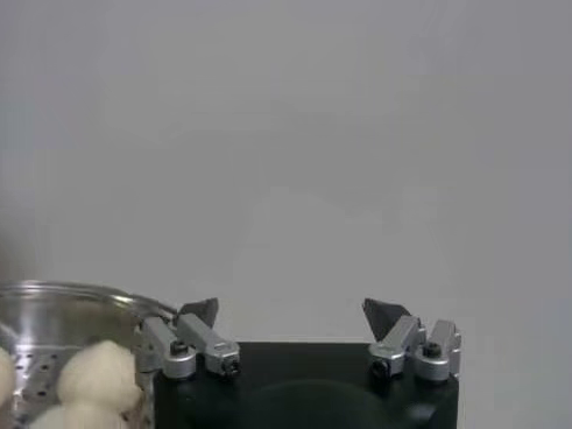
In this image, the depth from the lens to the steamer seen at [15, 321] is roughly 39.1 centimetres.
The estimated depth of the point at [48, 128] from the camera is 86.9 centimetres.
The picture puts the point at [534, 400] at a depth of 38.8 centimetres.
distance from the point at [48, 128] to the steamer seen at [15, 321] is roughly 62.7 centimetres
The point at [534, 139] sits 41.8 centimetres from the camera.
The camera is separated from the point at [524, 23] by 43.5 centimetres.
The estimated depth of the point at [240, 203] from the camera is 60.7 centimetres.
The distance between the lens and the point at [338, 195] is 52.7 centimetres.
